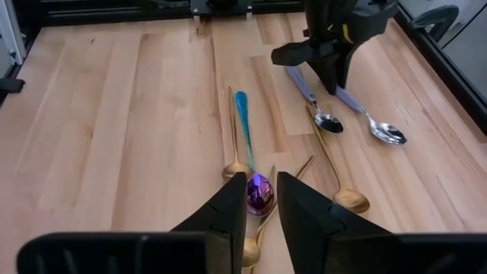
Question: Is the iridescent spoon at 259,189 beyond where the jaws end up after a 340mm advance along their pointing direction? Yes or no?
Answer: no

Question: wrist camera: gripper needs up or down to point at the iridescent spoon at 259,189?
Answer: Nudge it down.

